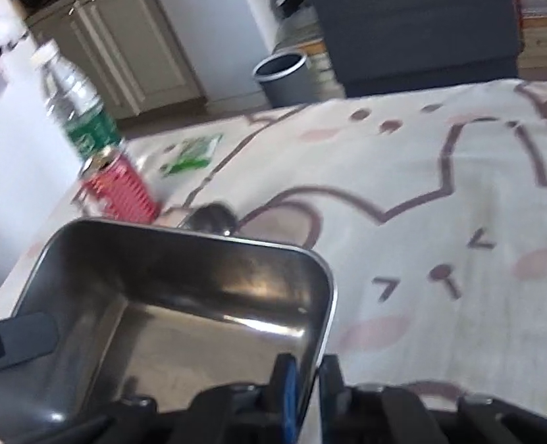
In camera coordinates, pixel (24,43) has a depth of 1093 mm.
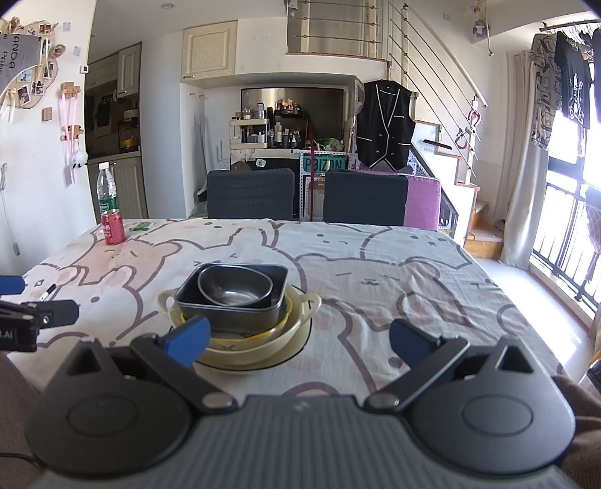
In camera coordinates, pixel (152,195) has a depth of 2341 mm.
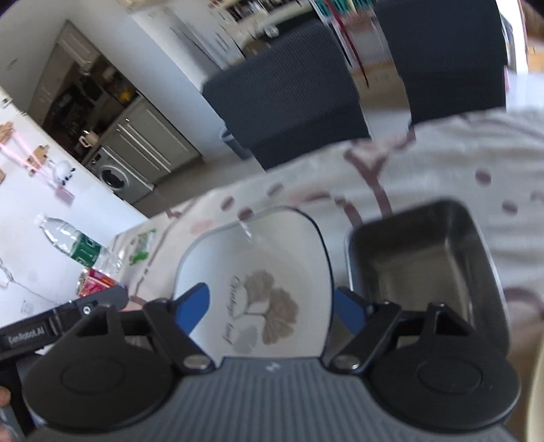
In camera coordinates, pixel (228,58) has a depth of 1898 mm.
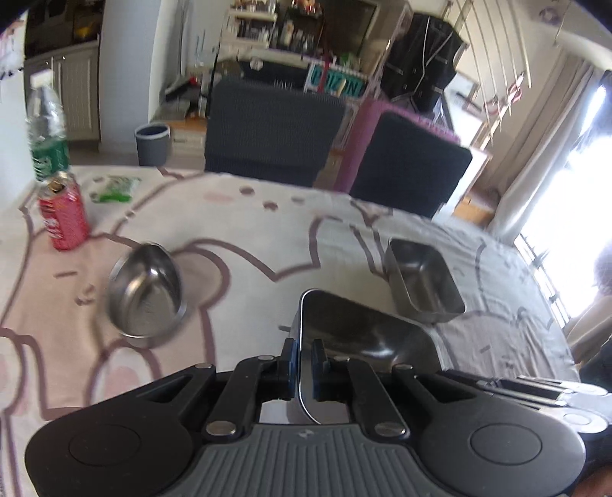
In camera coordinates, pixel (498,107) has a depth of 1520 mm.
